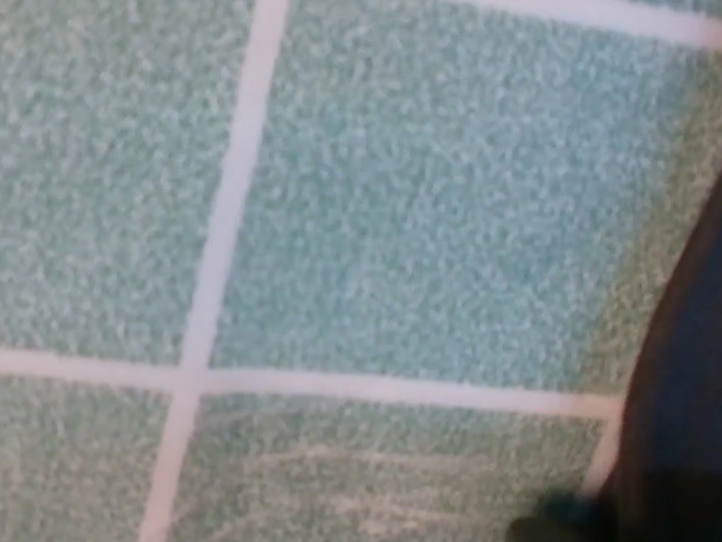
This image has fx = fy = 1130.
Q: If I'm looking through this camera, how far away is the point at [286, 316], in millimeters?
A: The depth is 105 millimeters.
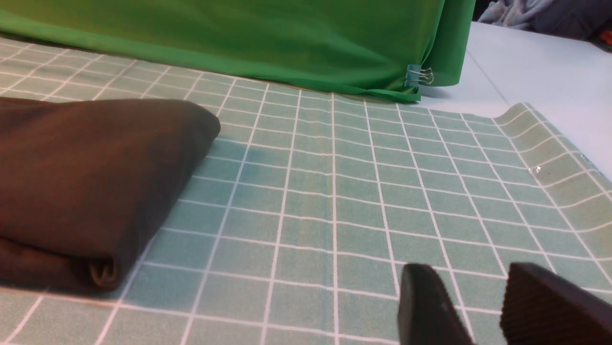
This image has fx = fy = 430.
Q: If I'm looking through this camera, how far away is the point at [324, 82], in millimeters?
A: The depth is 655 millimeters.
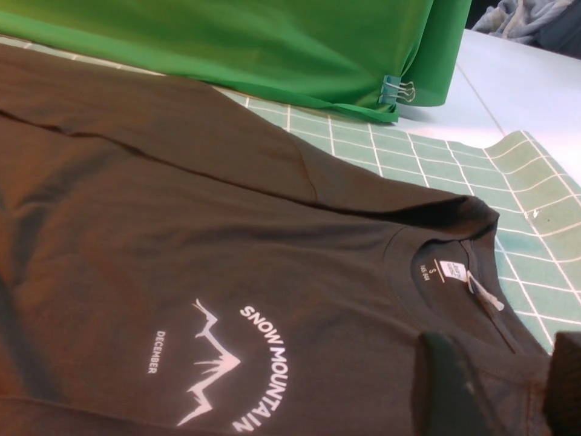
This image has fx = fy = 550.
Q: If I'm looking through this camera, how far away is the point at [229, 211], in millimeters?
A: The depth is 418 millimeters.
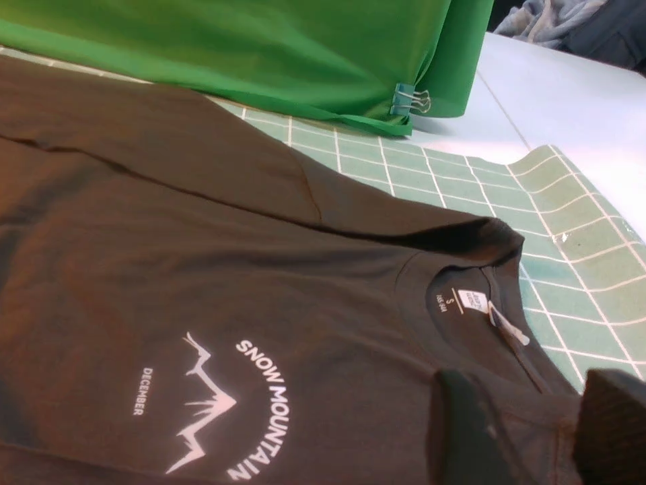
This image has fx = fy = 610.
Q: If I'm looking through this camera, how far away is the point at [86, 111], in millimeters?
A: The depth is 513 millimeters.
